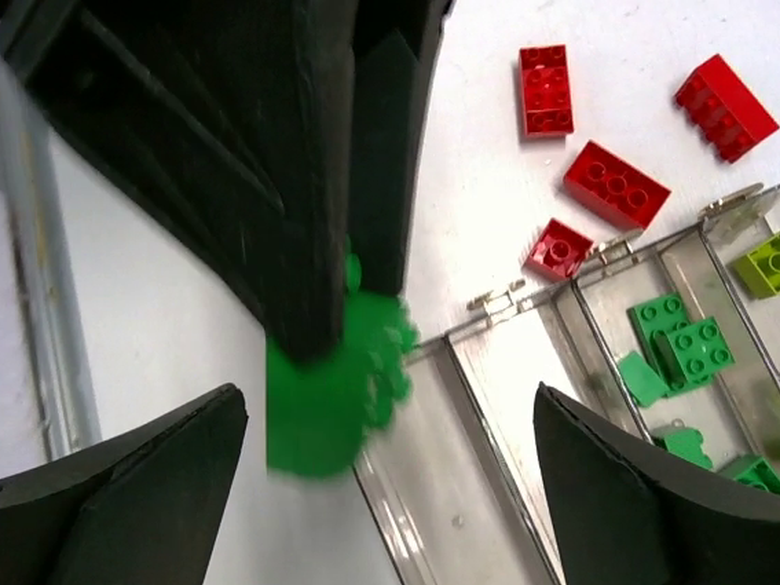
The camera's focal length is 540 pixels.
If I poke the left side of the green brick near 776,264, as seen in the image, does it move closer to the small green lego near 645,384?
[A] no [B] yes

A

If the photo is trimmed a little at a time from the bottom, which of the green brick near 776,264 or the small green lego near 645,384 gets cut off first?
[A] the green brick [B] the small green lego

B

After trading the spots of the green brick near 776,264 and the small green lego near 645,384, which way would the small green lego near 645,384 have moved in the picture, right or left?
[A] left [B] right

B

